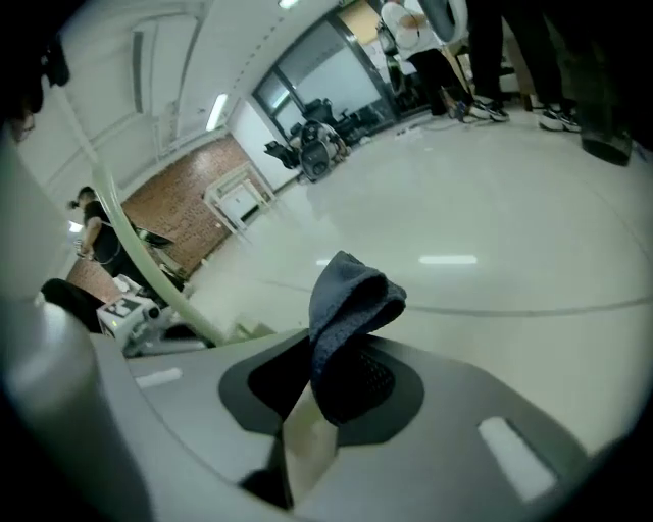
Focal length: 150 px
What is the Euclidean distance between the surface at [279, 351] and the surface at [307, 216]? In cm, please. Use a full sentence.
The actual distance between the surface at [279, 351] and the surface at [307, 216] is close to 66.5 cm.
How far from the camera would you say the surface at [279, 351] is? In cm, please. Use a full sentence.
From where the picture was taken, the surface at [279, 351] is about 7.2 cm away.
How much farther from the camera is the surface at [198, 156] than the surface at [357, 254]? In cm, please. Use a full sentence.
In this image, the surface at [198, 156] is behind the surface at [357, 254] by roughly 256.4 cm.
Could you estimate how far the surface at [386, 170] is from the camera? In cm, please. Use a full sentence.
The distance between the lens and the surface at [386, 170] is 58.8 cm.
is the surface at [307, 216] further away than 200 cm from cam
no
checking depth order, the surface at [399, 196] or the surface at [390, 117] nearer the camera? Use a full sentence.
Comparing how far the surface at [399, 196] and the surface at [390, 117] are from the camera, the nearer is the surface at [399, 196].
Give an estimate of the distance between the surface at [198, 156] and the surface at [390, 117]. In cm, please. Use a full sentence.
The real-world distance between the surface at [198, 156] and the surface at [390, 117] is approximately 455.8 cm.
